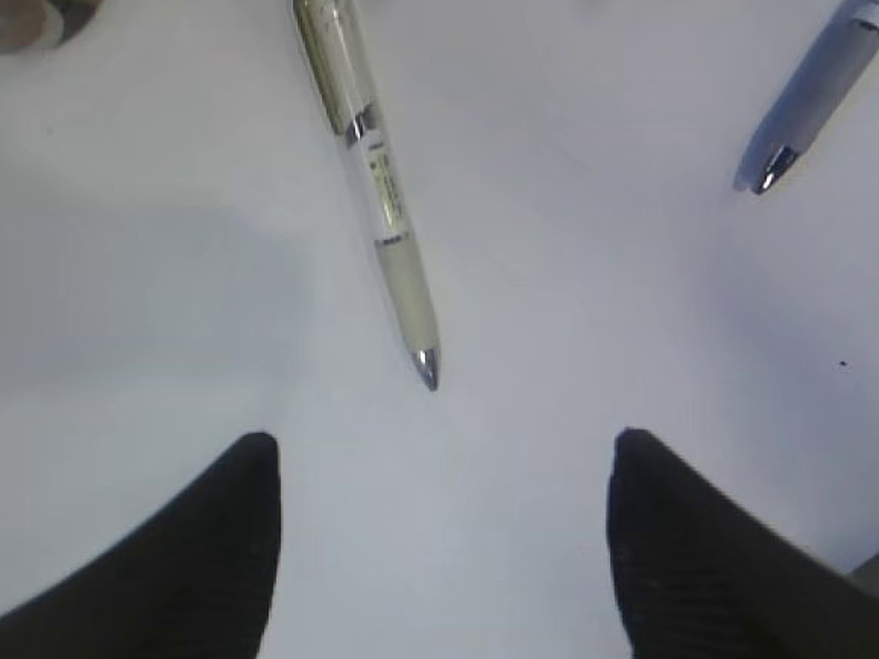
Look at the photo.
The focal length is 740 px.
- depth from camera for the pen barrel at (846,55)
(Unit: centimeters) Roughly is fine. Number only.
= 22
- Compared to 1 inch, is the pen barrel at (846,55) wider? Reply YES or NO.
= NO
